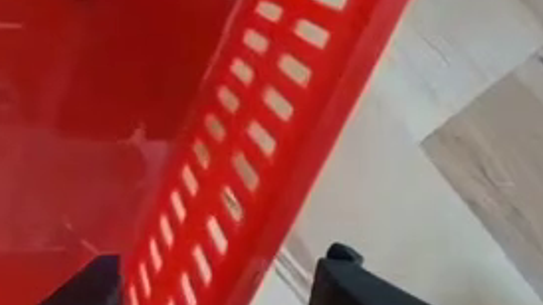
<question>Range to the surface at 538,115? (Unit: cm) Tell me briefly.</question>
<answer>17.9 centimeters, roughly.</answer>
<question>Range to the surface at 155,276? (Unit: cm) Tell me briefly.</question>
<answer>14.9 centimeters, roughly.</answer>
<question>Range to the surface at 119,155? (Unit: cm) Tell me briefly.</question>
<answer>15.9 centimeters, roughly.</answer>
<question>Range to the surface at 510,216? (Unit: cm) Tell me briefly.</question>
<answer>18.8 centimeters, roughly.</answer>
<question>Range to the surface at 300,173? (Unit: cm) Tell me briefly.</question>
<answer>10.8 centimeters, roughly.</answer>
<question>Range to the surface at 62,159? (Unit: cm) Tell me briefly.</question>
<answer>15.7 centimeters, roughly.</answer>
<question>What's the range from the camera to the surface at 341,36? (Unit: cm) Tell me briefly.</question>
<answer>Estimated at 10.7 centimeters.</answer>
